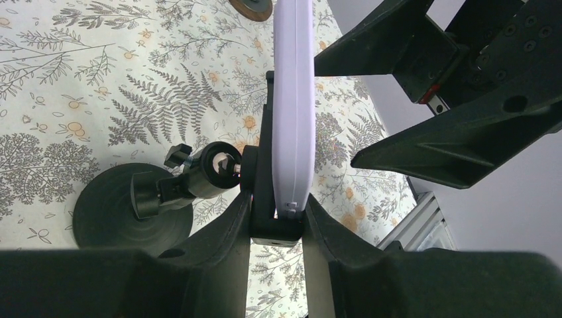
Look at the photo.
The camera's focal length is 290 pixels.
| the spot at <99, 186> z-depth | 27cm |
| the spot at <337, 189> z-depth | 49cm |
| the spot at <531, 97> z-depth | 13cm |
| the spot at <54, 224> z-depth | 26cm |
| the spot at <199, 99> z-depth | 38cm |
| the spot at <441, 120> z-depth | 15cm |
